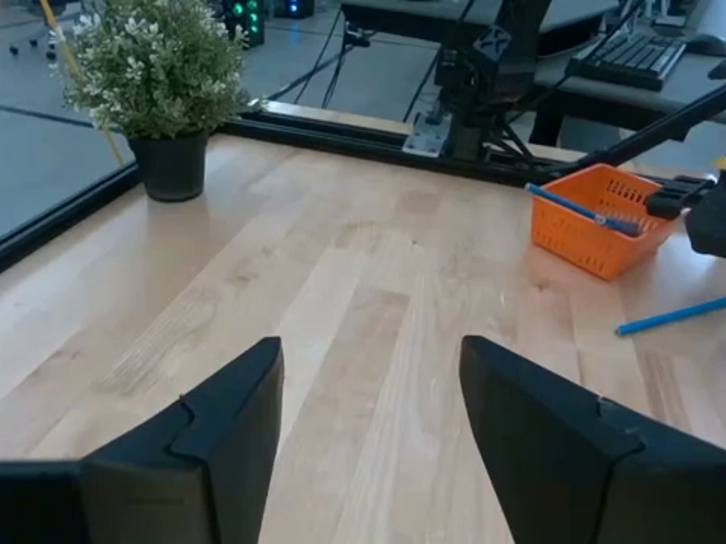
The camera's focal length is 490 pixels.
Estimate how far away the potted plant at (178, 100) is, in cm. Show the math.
Actual size ≈ 16.2 cm
Edges: (70, 100), (245, 100)
Size in the image = 245 - 70 = 175 px
Distance from the camera = focal length · actual size / size in the image = 490 · 16.2 / 175 = 45.4 cm
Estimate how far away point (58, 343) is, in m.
0.365
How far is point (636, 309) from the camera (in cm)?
44.3
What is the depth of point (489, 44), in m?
0.563
